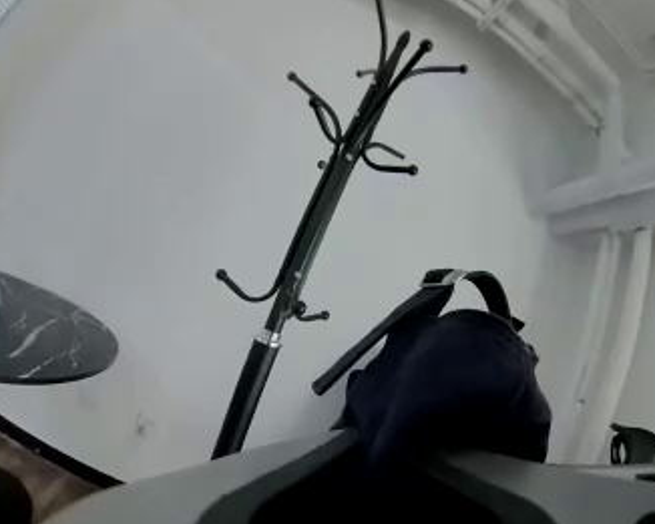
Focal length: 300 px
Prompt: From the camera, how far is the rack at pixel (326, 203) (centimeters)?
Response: It's about 55.0 cm away.

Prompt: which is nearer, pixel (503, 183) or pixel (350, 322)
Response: Should be pixel (350, 322).

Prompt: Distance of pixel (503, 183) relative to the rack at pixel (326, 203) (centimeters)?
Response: roughly 131.4 cm

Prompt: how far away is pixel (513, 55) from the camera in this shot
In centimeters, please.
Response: About 153.0 cm from the camera.

